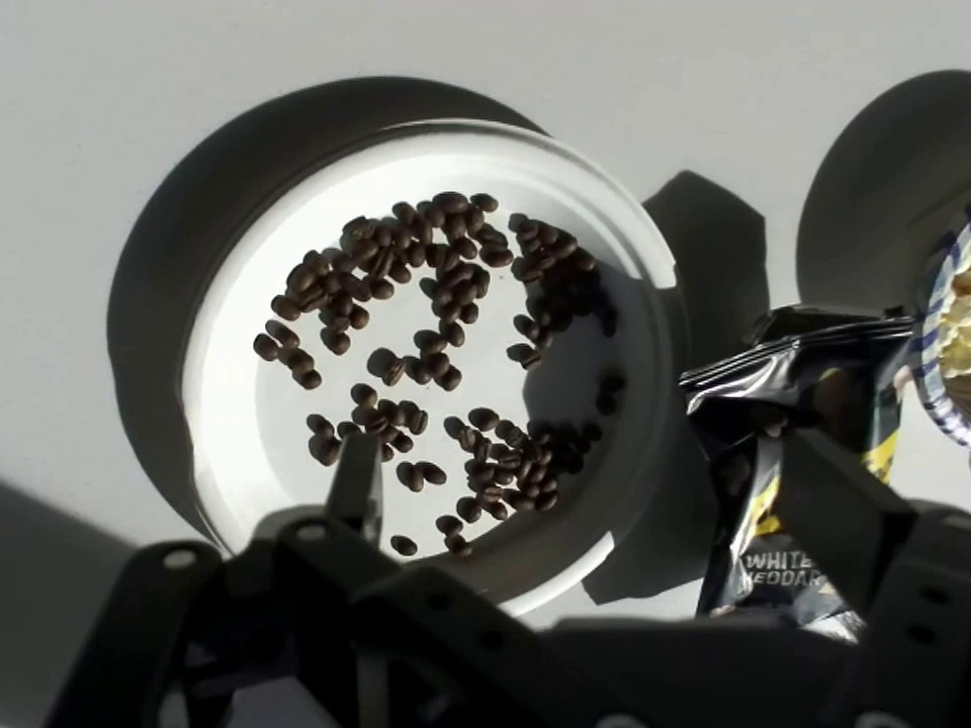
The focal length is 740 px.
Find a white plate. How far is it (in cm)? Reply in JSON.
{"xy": [248, 407], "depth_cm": 30.9}
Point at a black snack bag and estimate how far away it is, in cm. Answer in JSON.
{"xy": [818, 375], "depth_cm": 31.6}
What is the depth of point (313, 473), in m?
0.323
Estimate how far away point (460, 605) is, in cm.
9.1
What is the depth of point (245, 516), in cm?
31.8
